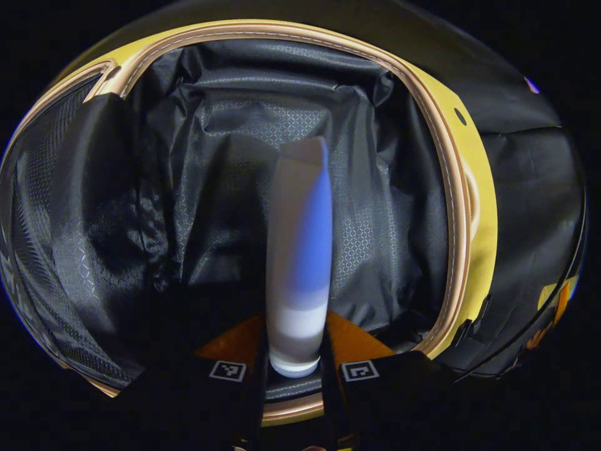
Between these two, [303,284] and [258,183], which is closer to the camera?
[303,284]

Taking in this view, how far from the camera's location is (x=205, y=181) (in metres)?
0.121

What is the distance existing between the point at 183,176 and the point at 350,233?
5.21 inches

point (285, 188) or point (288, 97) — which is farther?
point (288, 97)

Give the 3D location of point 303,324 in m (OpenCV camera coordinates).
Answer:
(0.001, 0.052, 0.080)

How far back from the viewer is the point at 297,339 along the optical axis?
82 mm

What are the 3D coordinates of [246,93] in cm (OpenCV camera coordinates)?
(-4.1, -11.6, 11.7)

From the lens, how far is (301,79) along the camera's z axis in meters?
0.124

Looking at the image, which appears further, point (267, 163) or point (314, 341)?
point (267, 163)

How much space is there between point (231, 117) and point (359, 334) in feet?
0.590

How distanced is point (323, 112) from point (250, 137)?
0.214ft

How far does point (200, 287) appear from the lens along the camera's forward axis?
12.4 cm

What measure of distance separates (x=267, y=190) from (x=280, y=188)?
56 millimetres

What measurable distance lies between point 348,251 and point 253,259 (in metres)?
0.073

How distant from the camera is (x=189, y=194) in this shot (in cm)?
11.8

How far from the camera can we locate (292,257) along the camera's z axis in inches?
3.04

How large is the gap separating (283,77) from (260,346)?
0.211 meters

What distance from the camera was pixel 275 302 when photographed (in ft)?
0.274

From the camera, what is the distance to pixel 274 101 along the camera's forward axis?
125mm

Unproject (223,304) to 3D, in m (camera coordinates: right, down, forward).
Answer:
(-0.057, 0.066, 0.128)

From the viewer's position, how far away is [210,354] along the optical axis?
0.224ft
